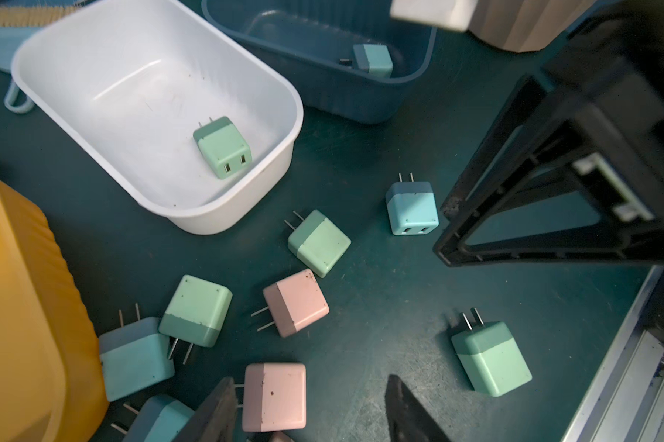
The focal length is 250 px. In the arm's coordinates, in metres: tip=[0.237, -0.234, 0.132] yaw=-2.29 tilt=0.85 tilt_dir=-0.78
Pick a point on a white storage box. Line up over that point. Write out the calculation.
White storage box: at (227, 221)
Spot straight below the gripper: (300, 356)
Error right in the picture ~ -0.066 m
Error up in the picture ~ 0.103 m
Picture right, in the arm's axes = (cos(yaw), sin(yaw)) = (cos(-2.29), sin(-2.29)) = (-0.659, -0.752)
Picture up, in the arm's axes = (-sin(yaw), cos(yaw)) = (0.752, -0.659)
Move = error right * picture right + error up * picture up = -0.066 * (-0.659, -0.752) + 0.103 * (0.752, -0.659) = (0.121, -0.018) m
New position = tip + move = (0.237, -0.234) + (0.121, -0.018) = (0.358, -0.252) m
Distance to move = sqrt(0.121**2 + (-0.018)**2) = 0.122 m
Already lined up (within 0.02 m)? 0.122 >= 0.02, so no
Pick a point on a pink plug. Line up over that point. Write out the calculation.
Pink plug: at (273, 396)
Spot straight below the gripper: (300, 356)
Error right in the picture ~ -0.020 m
Error up in the picture ~ -0.023 m
Picture right, in the arm's axes = (cos(yaw), sin(yaw)) = (cos(-2.29), sin(-2.29)) = (-0.659, -0.752)
Picture up, in the arm's axes = (-sin(yaw), cos(yaw)) = (0.752, -0.659)
Move = error right * picture right + error up * picture up = -0.020 * (-0.659, -0.752) + (-0.023) * (0.752, -0.659) = (-0.004, 0.030) m
New position = tip + move = (0.237, -0.234) + (-0.004, 0.030) = (0.233, -0.204) m
Distance to move = sqrt((-0.004)**2 + 0.030**2) = 0.030 m
Already lined up (within 0.02 m)? 0.030 >= 0.02, so no
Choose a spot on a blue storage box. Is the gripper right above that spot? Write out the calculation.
Blue storage box: at (344, 99)
Spot straight below the gripper: (300, 356)
Error right in the picture ~ 0.043 m
Error up in the picture ~ 0.241 m
Picture right, in the arm's axes = (cos(yaw), sin(yaw)) = (cos(-2.29), sin(-2.29)) = (-0.659, -0.752)
Picture up, in the arm's axes = (-sin(yaw), cos(yaw)) = (0.752, -0.659)
Move = error right * picture right + error up * picture up = 0.043 * (-0.659, -0.752) + 0.241 * (0.752, -0.659) = (0.153, -0.191) m
New position = tip + move = (0.237, -0.234) + (0.153, -0.191) = (0.390, -0.425) m
Distance to move = sqrt(0.153**2 + (-0.191)**2) = 0.245 m
Lined up (within 0.02 m)? 0.245 >= 0.02, so no
